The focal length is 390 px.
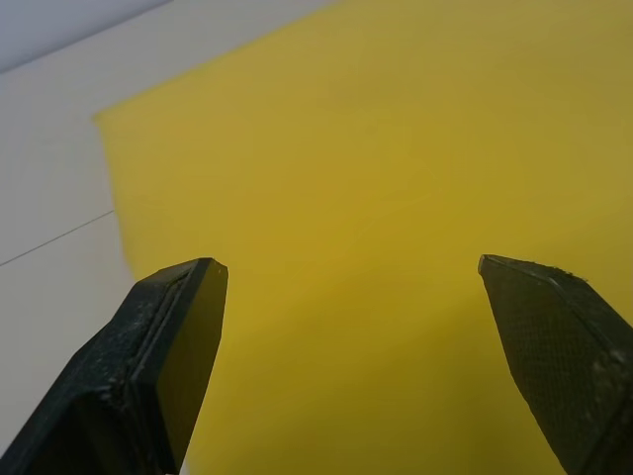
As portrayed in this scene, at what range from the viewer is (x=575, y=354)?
65mm

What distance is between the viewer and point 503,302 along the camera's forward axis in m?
0.089

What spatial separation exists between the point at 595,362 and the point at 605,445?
13 mm

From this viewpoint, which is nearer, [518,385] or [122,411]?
[122,411]

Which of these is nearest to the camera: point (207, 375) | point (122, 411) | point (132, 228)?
point (122, 411)

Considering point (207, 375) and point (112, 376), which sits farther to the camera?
point (207, 375)

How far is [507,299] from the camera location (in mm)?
87

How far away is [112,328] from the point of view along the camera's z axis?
0.211 feet

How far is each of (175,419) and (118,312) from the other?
0.021 m

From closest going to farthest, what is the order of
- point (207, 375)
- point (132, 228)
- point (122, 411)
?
point (122, 411), point (207, 375), point (132, 228)

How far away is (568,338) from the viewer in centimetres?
6.6

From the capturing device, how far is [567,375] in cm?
6.7

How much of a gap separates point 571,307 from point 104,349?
7.7cm

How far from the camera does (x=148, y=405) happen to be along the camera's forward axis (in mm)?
57

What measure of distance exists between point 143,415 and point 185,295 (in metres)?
0.021

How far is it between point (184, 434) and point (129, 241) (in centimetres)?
17.7

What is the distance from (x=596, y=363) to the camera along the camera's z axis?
6.0cm

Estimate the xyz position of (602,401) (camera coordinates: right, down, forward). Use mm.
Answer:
(44, 26, 59)

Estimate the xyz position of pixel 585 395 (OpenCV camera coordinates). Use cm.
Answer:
(4.4, 2.6, 6.3)

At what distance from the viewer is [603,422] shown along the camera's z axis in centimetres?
5.9

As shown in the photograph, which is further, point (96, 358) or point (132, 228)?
point (132, 228)

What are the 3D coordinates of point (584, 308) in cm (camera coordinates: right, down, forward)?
(4.6, 1.3, 6.6)
